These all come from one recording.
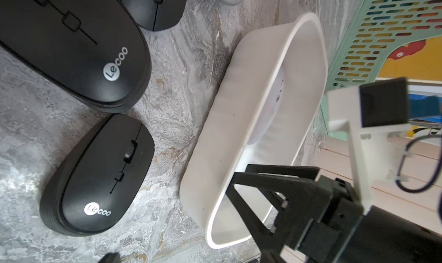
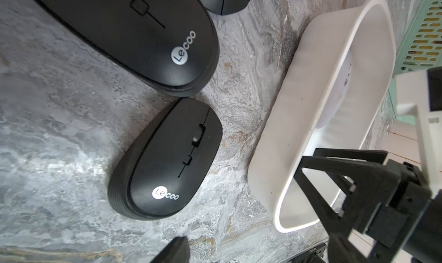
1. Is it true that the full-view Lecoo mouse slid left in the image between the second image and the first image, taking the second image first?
Yes.
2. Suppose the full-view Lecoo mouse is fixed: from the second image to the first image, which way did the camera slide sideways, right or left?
Right.
